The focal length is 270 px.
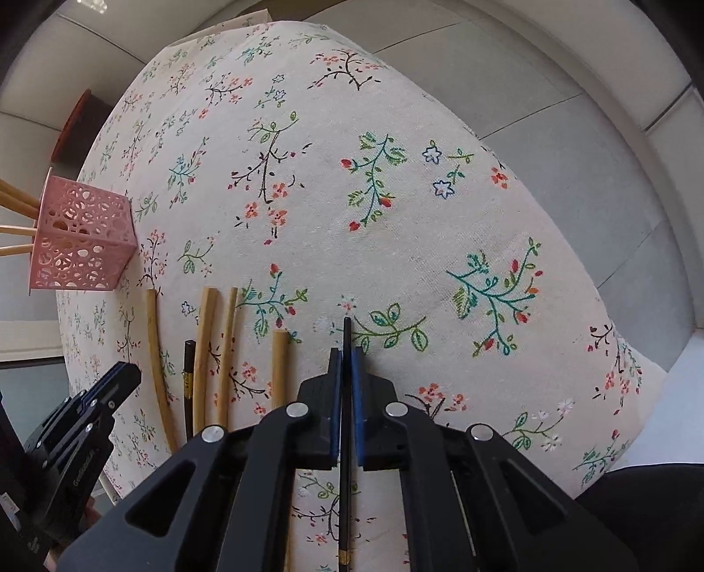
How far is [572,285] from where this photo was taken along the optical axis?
0.10m

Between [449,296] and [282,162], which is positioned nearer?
[449,296]

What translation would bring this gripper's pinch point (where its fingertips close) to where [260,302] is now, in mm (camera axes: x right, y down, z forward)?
(-48, -30, 13)

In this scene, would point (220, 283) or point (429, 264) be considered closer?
point (429, 264)

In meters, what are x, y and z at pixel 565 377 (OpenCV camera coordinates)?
(0.106, 0.042, 0.095)

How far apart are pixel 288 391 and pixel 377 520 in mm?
100

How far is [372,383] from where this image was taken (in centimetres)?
9.4

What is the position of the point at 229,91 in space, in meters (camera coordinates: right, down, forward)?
(-0.095, -0.160, 0.159)

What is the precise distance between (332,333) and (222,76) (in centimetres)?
23.7

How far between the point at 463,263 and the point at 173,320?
0.18 m

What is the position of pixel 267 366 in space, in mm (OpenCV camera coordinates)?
(-44, 42, 140)

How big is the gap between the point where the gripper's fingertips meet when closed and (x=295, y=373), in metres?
0.03

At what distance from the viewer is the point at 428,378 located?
0.12m

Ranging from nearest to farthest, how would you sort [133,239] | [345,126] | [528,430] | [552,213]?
[528,430], [345,126], [133,239], [552,213]

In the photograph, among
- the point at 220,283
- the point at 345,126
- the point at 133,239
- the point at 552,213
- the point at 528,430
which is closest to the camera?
the point at 528,430

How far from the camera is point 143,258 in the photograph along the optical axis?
0.18m

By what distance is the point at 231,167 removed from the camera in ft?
0.50

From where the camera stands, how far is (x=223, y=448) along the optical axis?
0.06 m

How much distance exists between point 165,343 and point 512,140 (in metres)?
0.52

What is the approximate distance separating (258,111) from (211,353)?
16.4 centimetres

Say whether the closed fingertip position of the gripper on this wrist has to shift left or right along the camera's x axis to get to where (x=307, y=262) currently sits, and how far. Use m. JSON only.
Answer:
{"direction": "left", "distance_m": 0.021}

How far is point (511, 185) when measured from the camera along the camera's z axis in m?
0.10

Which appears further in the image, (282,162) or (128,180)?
(128,180)

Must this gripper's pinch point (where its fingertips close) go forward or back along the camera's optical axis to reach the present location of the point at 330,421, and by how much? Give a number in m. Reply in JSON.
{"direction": "back", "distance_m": 0.053}

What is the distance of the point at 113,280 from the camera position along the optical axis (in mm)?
186

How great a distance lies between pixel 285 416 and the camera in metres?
0.07

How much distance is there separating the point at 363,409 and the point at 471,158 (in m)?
0.12
